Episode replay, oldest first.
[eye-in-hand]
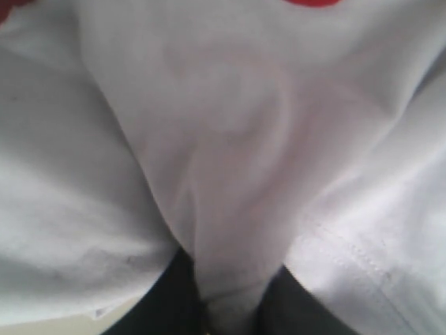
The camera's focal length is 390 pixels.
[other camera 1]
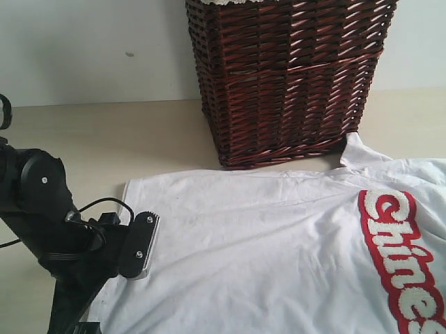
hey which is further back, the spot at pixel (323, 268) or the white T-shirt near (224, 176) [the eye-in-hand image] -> spot at pixel (323, 268)
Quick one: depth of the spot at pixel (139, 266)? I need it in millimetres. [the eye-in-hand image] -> 124
